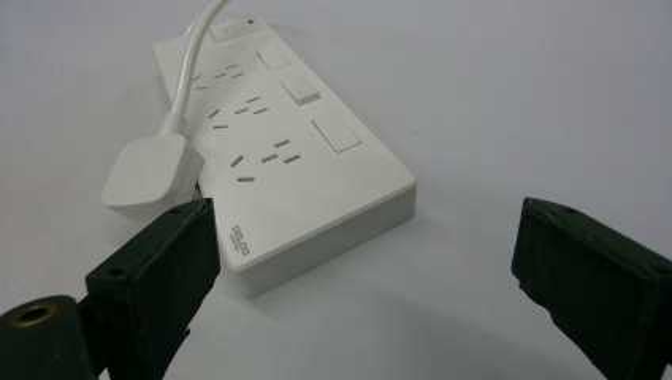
Question: Given the spot at (476, 298) and the strip at (301, 159), return the one farther from the camera.
Answer: It would be the strip at (301, 159).

Question: I'm trying to figure out if the spot at (75, 271) or the spot at (42, 209) is closer to the camera. Which?
Answer: The spot at (75, 271), I think.

Question: Is the spot at (626, 116) nearer to the camera than the plug at (149, 174), or the other way round?
Answer: The plug at (149, 174) is closest.

Question: Give an estimate of the distance between the strip at (301, 159) and the spot at (598, 281). [cm]
Answer: I'd say 12.1 cm.

Question: The spot at (590, 257) and the plug at (149, 174): distance in cm?
Answer: It's about 15.1 cm.

Question: Quick one: the spot at (83, 127) nearer the lens than the spot at (590, 257)?
Answer: No

Question: Checking: how far is the spot at (598, 281) from my camera right now in cm?
Answer: It's about 6.9 cm away.

